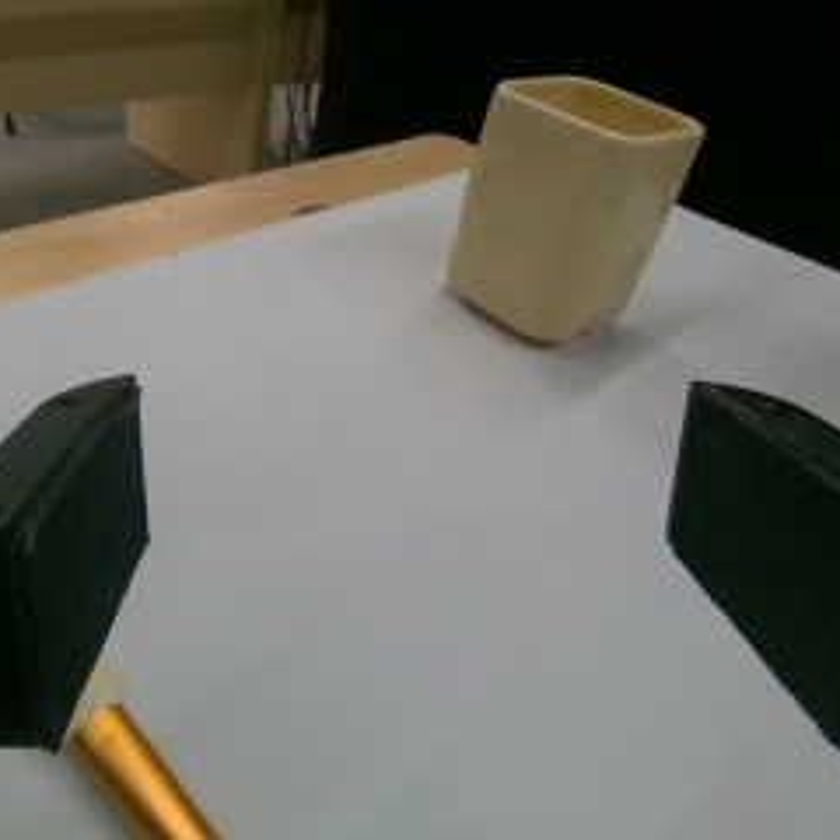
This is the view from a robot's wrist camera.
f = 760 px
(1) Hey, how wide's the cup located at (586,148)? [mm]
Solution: 97 millimetres.
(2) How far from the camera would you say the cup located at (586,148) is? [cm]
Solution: 33.1 centimetres.
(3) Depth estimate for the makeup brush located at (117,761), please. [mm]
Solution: 186 millimetres.
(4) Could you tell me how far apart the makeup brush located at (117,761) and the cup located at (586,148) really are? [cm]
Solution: 29.8 centimetres.
